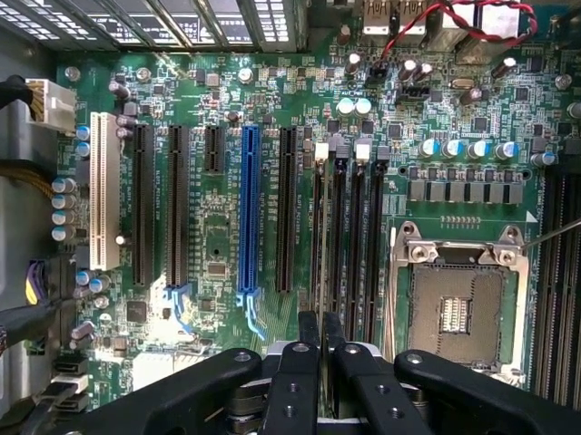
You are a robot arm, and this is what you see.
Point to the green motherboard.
x=213, y=248

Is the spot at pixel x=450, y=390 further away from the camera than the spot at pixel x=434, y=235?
No

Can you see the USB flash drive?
No

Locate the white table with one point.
No white table in view

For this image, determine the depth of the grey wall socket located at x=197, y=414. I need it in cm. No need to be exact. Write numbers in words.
Not visible

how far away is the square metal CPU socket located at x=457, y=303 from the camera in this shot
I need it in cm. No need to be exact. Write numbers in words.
Twenty centimetres

